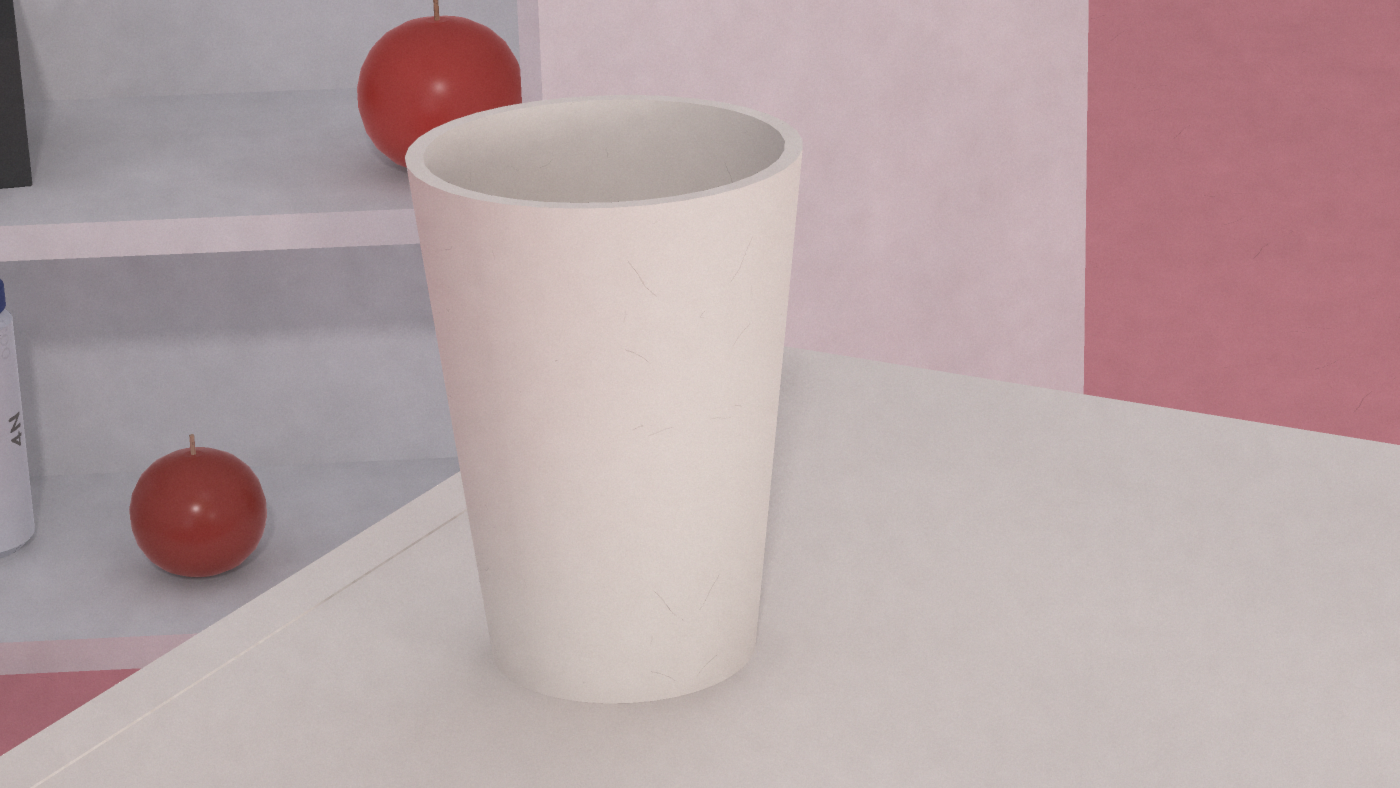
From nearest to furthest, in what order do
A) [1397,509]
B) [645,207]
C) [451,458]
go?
1. [645,207]
2. [1397,509]
3. [451,458]

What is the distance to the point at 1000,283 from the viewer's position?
1.536 m

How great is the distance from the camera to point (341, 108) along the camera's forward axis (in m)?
1.723

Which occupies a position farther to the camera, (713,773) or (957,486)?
(957,486)

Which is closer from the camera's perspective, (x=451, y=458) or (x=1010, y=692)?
(x=1010, y=692)

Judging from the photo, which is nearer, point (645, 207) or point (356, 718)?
point (645, 207)

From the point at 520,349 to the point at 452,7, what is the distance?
122.1 cm

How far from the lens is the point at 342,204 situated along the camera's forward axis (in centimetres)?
156.7

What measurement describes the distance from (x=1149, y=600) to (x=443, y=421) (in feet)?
4.072

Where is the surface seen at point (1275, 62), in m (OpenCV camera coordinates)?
(0.449, -0.259, 2.617)

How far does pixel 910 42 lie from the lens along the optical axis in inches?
57.47

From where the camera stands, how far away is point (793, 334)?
1.460 m

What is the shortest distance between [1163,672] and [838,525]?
8.7 cm

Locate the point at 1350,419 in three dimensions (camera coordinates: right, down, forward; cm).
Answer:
(36.8, 1.4, 189.7)

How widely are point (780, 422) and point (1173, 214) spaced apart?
1.600 metres

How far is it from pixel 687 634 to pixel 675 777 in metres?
0.032

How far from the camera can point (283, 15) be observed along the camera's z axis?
174.4 centimetres

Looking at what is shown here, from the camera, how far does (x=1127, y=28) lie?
2727 millimetres

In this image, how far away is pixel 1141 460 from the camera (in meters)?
0.670

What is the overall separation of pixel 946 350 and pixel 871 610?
92.4 centimetres

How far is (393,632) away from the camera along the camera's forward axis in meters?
0.603

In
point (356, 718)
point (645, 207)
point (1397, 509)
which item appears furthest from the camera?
point (1397, 509)

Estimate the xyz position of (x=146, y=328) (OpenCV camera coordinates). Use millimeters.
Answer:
(-297, -35, 1800)
